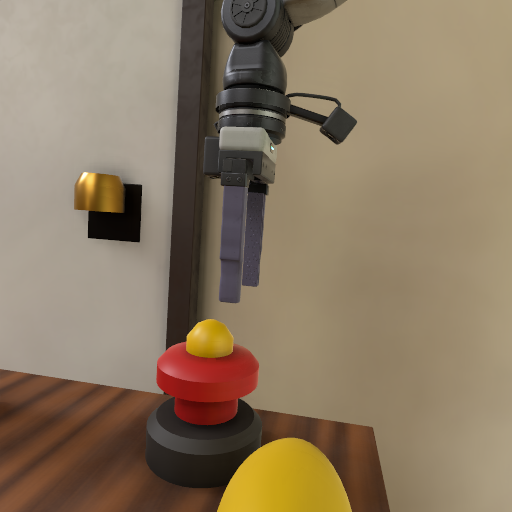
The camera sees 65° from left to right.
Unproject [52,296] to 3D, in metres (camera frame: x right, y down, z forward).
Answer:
(-0.375, 0.075, 0.736)

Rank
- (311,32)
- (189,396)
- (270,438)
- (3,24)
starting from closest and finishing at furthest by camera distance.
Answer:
1. (189,396)
2. (270,438)
3. (311,32)
4. (3,24)

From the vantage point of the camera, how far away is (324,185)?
659 mm

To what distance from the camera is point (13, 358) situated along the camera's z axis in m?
0.762

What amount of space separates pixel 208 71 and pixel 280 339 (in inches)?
18.54

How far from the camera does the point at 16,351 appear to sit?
29.92 inches

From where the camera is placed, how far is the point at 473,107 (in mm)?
608

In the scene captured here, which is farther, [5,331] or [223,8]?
[5,331]

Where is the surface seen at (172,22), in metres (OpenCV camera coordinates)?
(-0.136, -0.381, 0.652)

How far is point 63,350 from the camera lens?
741 mm

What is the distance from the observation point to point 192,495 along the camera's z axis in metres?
0.325

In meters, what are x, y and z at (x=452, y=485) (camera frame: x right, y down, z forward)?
(0.325, 0.380, 0.662)

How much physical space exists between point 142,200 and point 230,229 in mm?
404

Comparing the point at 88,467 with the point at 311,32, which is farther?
the point at 311,32

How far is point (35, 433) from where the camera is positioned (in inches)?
15.62

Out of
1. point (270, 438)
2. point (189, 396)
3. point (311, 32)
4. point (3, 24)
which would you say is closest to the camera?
point (189, 396)

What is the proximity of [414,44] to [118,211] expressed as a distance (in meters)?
0.536

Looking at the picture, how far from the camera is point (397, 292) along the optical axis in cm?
65.2

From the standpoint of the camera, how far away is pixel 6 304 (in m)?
0.755

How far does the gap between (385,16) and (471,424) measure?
26.09 inches

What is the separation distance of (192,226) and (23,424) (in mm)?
363

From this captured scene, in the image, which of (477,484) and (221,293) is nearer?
(221,293)

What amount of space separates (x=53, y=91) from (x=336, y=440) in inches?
27.98
